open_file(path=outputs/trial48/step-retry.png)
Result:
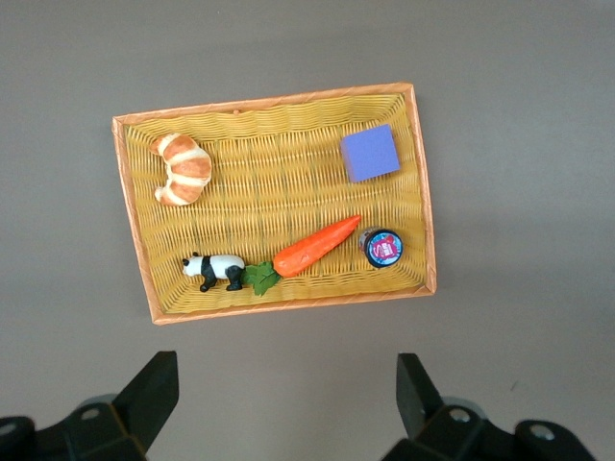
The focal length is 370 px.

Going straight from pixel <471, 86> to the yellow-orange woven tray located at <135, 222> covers 0.508 m.
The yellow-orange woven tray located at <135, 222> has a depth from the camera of 0.497 m.
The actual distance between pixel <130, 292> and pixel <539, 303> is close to 0.629 m.
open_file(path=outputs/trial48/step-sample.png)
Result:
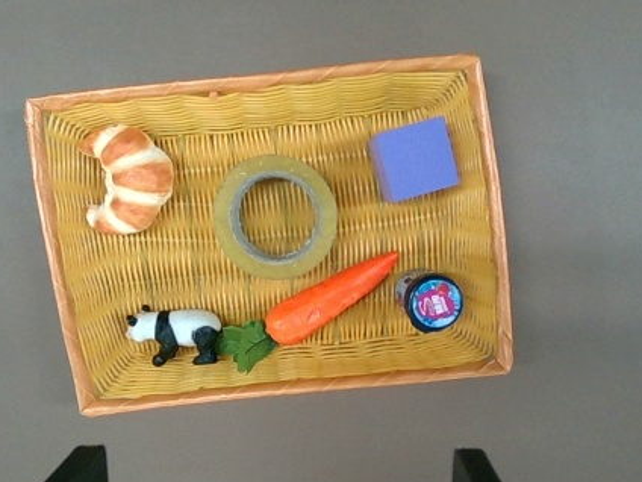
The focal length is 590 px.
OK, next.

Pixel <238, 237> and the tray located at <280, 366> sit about 0.128 m from each other.
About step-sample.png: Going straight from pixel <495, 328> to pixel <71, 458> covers 0.444 m.
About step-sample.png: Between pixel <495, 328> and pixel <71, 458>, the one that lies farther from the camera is pixel <495, 328>.
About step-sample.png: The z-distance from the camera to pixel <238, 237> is 0.531 m.
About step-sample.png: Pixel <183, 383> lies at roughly 0.539 m from the camera.
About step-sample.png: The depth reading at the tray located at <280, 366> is 0.552 m.
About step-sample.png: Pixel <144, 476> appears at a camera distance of 0.584 m.
